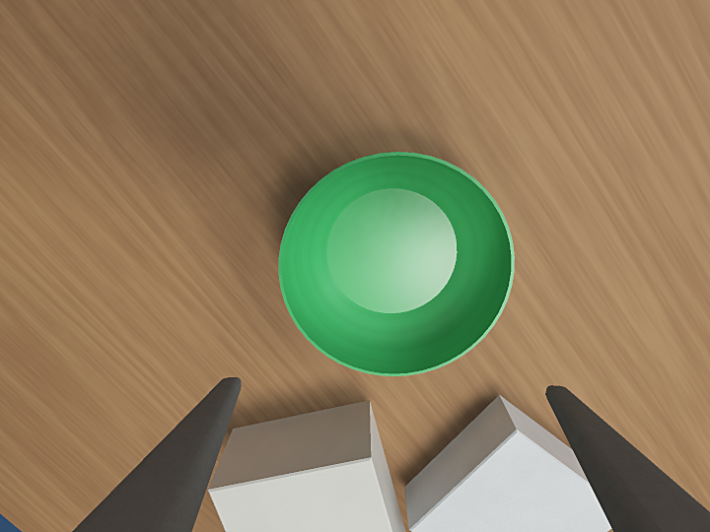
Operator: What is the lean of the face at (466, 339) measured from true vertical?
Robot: about 9°
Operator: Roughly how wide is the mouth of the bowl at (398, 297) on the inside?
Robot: about 3.6 in
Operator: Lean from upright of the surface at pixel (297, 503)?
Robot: about 90°
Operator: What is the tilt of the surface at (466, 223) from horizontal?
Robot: about 43°
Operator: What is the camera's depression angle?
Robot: about 73°
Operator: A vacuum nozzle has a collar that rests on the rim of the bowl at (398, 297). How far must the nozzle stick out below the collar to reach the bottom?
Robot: about 1.1 in
